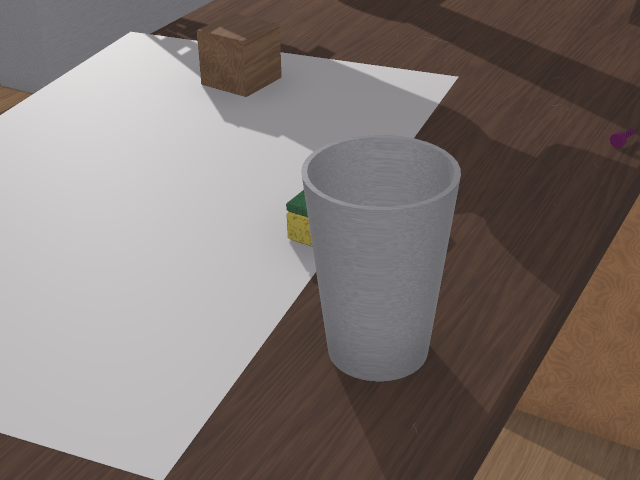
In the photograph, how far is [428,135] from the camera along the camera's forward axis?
2.634 feet

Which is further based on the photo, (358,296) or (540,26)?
(540,26)

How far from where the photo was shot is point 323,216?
1.631 ft

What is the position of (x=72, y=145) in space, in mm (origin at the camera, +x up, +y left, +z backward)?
(74, 195, -799)

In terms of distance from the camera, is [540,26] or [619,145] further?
[540,26]

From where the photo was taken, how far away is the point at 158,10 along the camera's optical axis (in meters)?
3.215

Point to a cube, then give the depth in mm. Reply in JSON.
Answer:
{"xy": [239, 54], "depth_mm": 852}

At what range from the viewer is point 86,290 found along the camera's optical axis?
2.059 feet

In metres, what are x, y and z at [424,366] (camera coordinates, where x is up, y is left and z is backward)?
(-0.070, -0.058, -0.560)

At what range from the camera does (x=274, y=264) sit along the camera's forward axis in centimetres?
64.9

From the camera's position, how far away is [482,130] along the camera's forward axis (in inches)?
31.85

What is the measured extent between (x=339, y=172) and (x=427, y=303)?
8.5 centimetres

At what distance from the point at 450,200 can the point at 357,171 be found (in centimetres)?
7.1

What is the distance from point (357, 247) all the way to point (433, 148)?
0.249ft

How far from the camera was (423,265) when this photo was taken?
1.666 feet

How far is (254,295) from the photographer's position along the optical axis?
620mm

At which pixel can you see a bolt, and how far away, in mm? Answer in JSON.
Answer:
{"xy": [620, 138], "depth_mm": 772}

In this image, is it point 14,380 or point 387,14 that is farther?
point 387,14

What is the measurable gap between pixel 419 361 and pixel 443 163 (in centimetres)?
11.0
